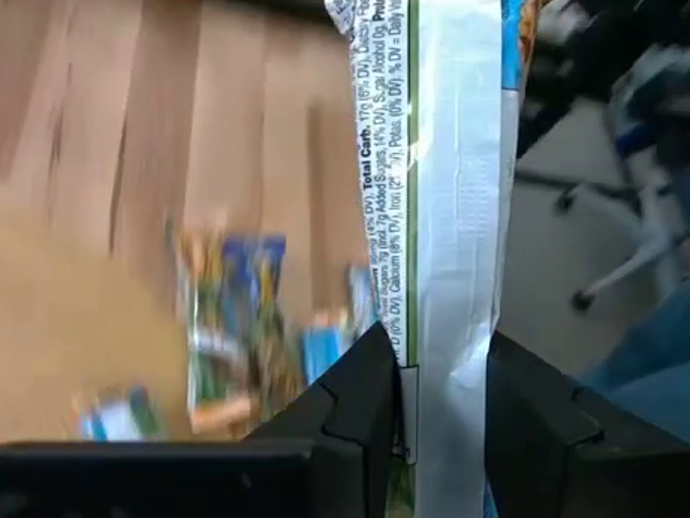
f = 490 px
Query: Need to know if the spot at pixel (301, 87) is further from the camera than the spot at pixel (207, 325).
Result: yes
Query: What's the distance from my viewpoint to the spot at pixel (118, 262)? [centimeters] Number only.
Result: 31.7
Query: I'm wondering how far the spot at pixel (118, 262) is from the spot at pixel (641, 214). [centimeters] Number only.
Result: 191.4
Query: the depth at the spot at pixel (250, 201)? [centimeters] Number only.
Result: 36.5
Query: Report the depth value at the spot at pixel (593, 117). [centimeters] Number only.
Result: 198.5
